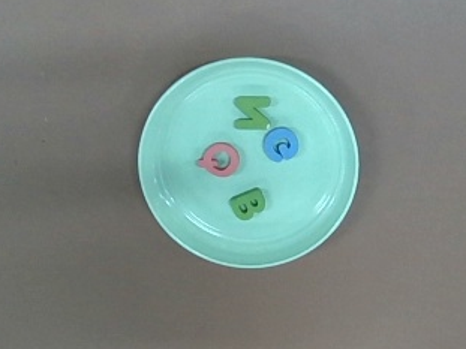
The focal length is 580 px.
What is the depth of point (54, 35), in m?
0.514
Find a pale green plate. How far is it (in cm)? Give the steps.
Pixel: (171, 202)
Edges: (171, 86), (326, 240)
Span in the image = sqrt((326 - 171)^2 + (240 - 86)^2) = 218 px
Real span ≈ 19.9 cm
Distance from the camera = focal length * real span / span in the image = 580 * 19.9 / 218 = 52.9 cm
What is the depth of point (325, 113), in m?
0.527
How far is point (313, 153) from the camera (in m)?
0.542
